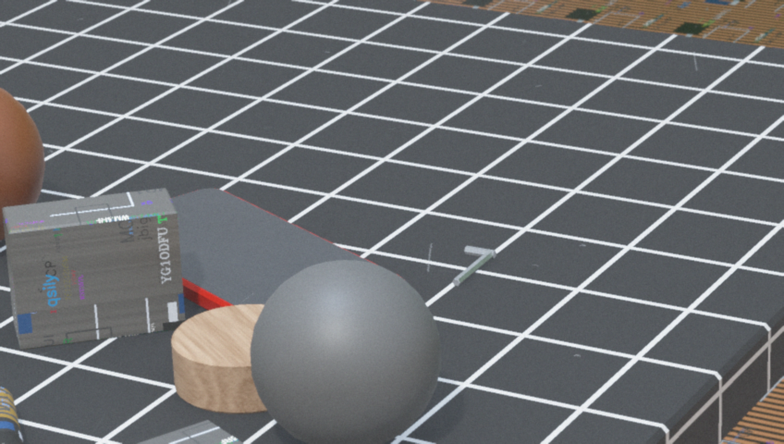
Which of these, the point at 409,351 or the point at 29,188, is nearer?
the point at 409,351

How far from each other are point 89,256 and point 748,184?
0.306 m

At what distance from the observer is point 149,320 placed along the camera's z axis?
1025mm

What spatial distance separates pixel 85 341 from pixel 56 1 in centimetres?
45.2

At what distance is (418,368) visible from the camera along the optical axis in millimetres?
901

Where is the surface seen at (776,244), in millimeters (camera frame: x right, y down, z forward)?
(158, 9, 1085)

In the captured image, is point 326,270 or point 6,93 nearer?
point 326,270

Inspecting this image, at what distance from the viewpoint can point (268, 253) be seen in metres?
1.076

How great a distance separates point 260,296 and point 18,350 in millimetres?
96

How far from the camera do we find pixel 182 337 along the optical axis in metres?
0.973

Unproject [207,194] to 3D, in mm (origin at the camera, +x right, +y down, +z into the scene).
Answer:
(-79, -12, 1139)

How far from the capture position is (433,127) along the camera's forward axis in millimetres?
1231

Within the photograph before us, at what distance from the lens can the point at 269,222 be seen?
3.633 feet

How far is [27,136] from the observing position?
1.089 m

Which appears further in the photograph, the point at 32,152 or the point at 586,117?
the point at 586,117

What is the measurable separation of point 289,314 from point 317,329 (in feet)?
0.042

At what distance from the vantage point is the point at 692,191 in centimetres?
114.4
